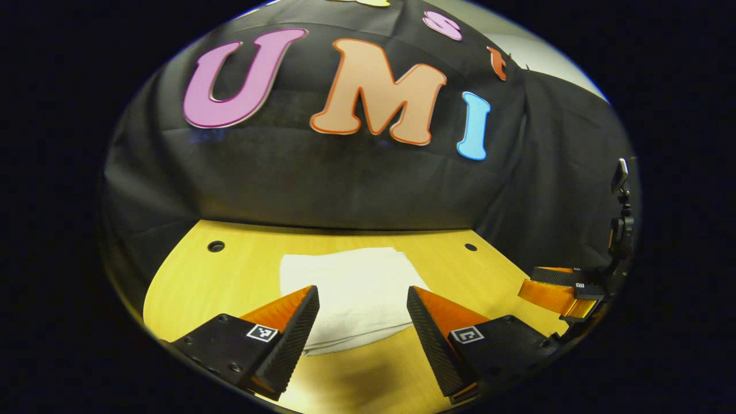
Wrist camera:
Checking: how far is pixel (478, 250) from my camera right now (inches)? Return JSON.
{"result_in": 24}
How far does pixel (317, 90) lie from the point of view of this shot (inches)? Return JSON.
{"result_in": 12}
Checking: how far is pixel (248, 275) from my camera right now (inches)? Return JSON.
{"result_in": 13}
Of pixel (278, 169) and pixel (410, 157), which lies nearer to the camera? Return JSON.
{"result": "pixel (278, 169)"}
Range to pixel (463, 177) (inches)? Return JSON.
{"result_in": 22}
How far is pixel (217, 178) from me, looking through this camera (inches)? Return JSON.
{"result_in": 14}
